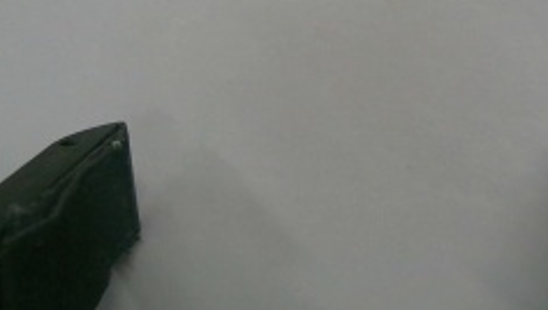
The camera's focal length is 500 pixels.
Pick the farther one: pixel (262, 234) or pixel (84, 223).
pixel (262, 234)
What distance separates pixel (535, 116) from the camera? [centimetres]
11.5
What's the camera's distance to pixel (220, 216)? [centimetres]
11.7
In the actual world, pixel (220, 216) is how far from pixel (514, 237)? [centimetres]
6.6
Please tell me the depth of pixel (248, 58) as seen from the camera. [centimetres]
12.7
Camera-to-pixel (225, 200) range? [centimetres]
11.8
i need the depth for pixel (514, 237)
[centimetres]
10.9
